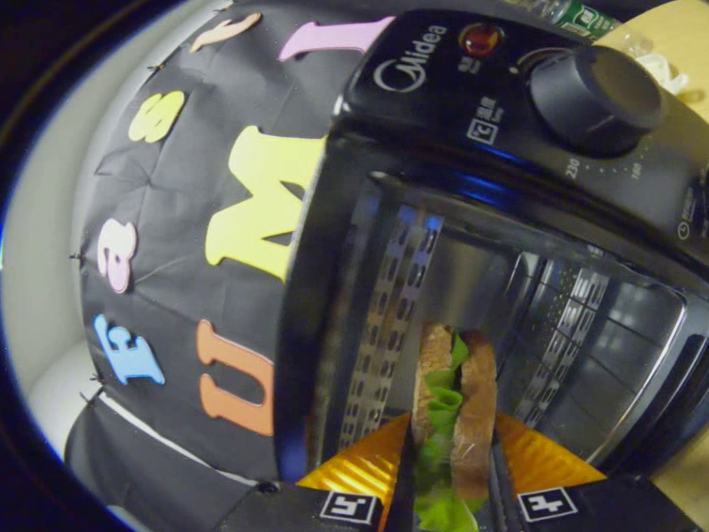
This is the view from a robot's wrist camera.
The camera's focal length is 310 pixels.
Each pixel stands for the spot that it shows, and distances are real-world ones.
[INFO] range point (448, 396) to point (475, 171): 9.4 cm
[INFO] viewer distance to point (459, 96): 6.5 cm
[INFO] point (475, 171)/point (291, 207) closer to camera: point (475, 171)
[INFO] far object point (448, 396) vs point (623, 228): point (448, 396)
